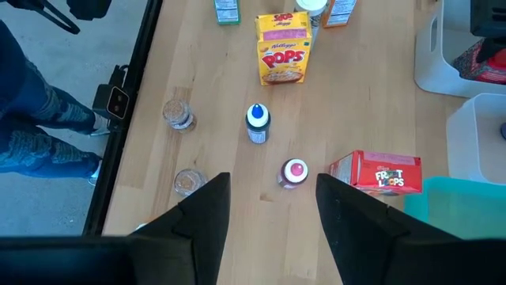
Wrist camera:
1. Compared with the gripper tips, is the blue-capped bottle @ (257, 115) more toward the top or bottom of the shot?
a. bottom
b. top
b
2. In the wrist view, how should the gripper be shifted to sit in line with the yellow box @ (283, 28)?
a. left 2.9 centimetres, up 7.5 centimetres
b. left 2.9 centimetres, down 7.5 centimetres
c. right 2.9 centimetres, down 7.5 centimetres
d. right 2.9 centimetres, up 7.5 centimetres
d
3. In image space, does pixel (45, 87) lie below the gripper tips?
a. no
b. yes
a
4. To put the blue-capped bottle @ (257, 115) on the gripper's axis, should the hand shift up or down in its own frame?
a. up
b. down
b
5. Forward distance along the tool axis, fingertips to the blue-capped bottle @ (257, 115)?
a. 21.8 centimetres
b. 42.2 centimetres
a
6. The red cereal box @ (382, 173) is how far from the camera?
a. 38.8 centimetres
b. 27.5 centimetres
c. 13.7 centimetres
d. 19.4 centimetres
b
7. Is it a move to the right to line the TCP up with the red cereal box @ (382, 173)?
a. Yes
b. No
a
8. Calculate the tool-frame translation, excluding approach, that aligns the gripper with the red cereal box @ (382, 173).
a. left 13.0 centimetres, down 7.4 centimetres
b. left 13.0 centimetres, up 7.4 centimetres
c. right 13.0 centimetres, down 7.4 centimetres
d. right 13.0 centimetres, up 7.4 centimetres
c
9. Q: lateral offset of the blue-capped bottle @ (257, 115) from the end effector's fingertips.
Left 0.4 centimetres
